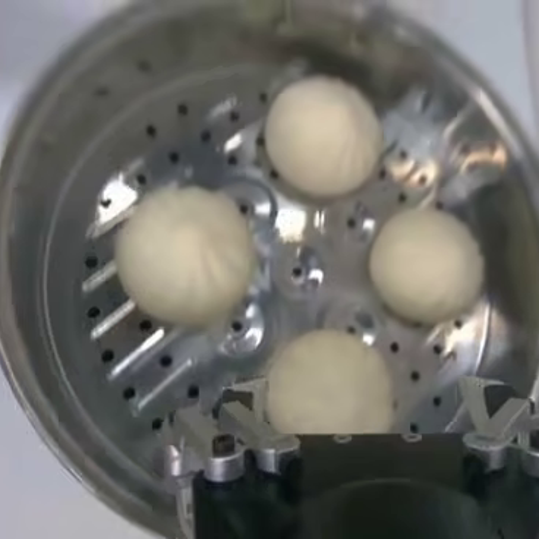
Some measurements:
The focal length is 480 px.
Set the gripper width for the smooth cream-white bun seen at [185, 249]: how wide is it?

approx. 0.072 metres

